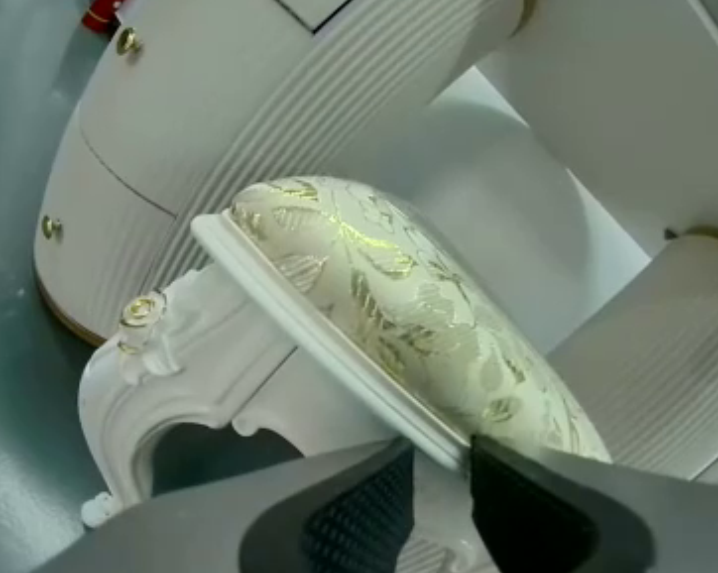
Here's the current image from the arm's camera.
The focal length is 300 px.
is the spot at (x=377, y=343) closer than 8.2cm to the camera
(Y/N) N.
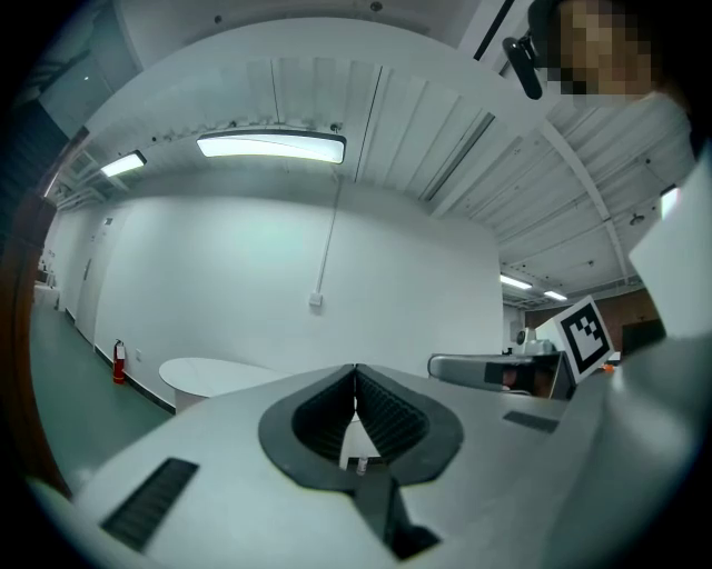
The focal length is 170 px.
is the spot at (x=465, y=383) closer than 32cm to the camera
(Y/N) Y.
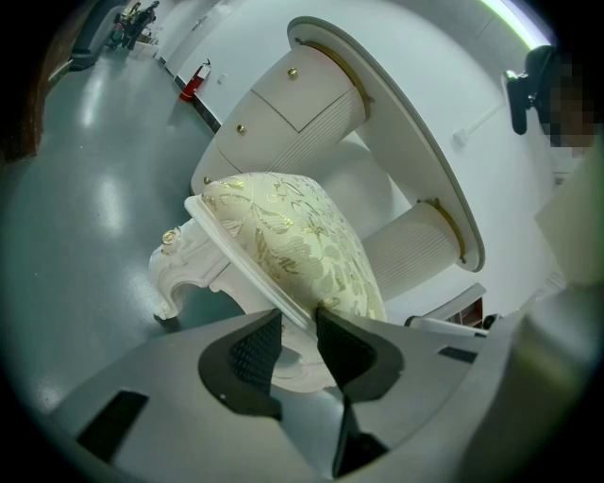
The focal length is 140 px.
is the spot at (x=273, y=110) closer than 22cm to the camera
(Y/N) N.
